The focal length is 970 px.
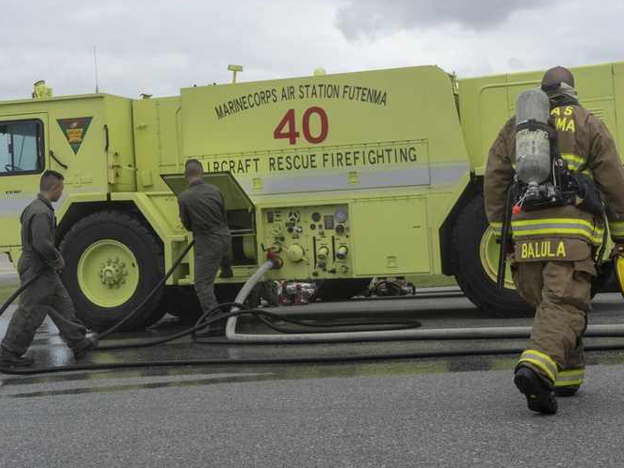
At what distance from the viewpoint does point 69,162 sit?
11.7m

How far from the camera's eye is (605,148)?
17.5 ft

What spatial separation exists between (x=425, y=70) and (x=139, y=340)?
13.7ft

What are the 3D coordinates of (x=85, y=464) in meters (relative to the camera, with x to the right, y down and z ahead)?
(-1.08, 1.10, 4.72)

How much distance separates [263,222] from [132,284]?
1.76m

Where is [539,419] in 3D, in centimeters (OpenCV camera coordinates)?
(116, 95, 493)

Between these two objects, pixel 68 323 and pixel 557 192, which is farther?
pixel 68 323

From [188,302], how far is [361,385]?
6.13 metres

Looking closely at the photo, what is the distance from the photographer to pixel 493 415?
5.13 meters

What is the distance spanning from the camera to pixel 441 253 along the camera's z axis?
10222mm

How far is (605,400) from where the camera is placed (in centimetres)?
533

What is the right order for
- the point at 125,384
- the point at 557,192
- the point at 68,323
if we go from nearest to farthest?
the point at 557,192 → the point at 125,384 → the point at 68,323

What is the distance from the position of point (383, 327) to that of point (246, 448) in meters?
4.81

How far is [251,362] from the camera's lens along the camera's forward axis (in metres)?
7.59

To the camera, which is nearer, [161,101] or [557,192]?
[557,192]

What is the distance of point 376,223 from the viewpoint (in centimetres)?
1045

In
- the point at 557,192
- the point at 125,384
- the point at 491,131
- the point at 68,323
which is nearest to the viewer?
the point at 557,192

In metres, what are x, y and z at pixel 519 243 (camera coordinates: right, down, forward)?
(1.17, 0.05, 5.44)

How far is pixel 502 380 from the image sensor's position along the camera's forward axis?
20.2 feet

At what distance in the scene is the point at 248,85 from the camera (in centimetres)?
1101

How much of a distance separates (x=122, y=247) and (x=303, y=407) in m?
6.01

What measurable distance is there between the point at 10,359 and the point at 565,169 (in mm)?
5211
